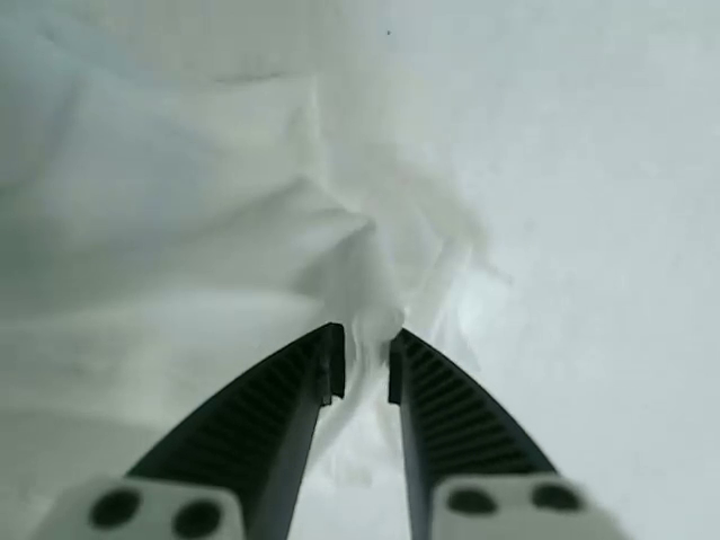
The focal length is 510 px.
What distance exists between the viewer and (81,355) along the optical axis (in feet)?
0.563

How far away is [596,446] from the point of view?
0.599ft

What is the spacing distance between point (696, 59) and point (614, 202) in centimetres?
4.2

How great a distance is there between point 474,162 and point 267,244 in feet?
0.217

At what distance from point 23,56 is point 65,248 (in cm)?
5.5

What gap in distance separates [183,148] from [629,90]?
0.125 metres

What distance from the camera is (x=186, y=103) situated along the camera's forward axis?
0.470ft

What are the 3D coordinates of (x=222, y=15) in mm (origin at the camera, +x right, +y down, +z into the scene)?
(-36, -67, 135)

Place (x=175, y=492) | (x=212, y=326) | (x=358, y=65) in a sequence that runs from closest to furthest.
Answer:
1. (x=175, y=492)
2. (x=358, y=65)
3. (x=212, y=326)

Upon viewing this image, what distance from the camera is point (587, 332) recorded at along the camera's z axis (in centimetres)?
16.5

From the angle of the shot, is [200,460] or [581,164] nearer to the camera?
[200,460]

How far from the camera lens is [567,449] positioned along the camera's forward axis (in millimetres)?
184

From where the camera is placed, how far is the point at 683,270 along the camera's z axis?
0.156 meters

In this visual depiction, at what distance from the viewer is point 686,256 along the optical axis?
15.5 centimetres

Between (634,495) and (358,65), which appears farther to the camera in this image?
(634,495)

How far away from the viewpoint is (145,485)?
76 mm

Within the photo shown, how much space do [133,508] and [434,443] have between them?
0.160 ft

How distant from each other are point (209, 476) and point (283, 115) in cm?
9.8

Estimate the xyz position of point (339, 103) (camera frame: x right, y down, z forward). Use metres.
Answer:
(-0.006, -0.046, 0.142)

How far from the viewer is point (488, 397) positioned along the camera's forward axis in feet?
0.338

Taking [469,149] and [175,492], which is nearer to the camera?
[175,492]

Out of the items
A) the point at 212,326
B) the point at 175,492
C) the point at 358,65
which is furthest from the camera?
the point at 212,326

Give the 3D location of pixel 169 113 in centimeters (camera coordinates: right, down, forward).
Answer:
(-5.3, -4.4, 14.4)
